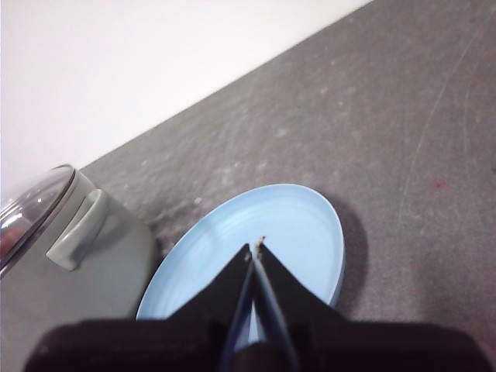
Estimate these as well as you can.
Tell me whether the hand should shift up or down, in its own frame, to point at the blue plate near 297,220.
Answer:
down
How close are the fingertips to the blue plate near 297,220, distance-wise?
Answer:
18.7 cm
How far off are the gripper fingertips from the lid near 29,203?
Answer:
38.8 cm
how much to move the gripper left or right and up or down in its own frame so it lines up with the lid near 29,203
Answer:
26.5 cm left, then 9.9 cm down
